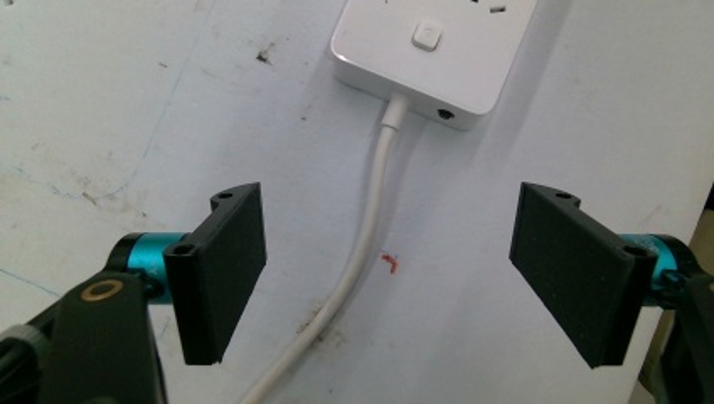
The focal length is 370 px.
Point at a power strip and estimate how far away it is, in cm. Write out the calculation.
Location: (426, 49)
Edges: (337, 64), (511, 64)
Span in pixels = 511 - 337 = 174 px
Physical span ~ 8.5 cm
Depth = focal length * physical span / span in pixels = 370 * 8.5 / 174 = 18.1 cm
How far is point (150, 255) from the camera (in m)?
0.079
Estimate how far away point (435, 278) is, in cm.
19.9
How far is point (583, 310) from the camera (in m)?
0.081
